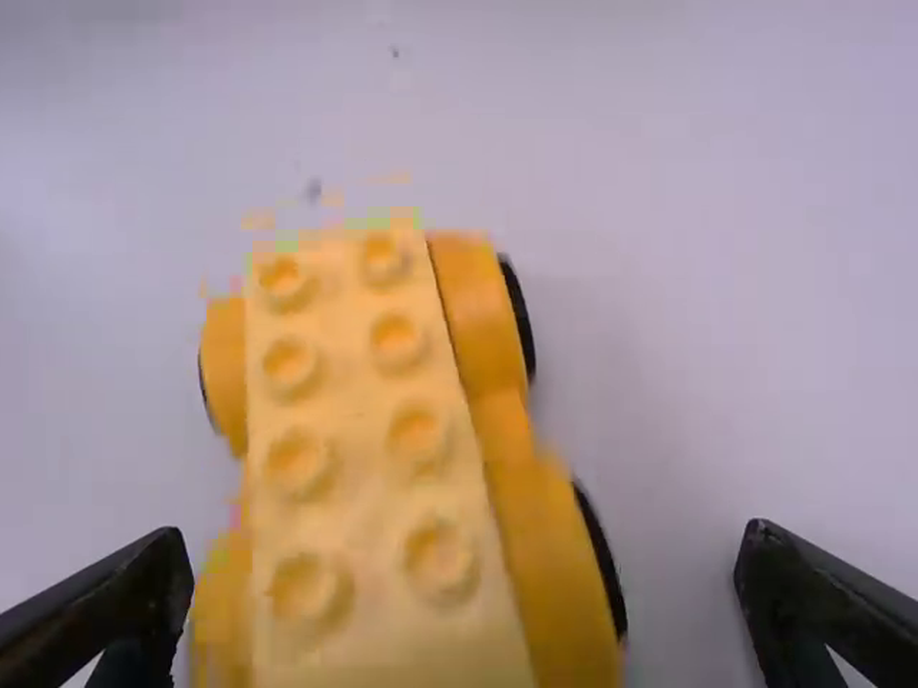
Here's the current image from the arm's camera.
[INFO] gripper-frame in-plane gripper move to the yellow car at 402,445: 0 in left; 1 in up
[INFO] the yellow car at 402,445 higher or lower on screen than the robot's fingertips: higher
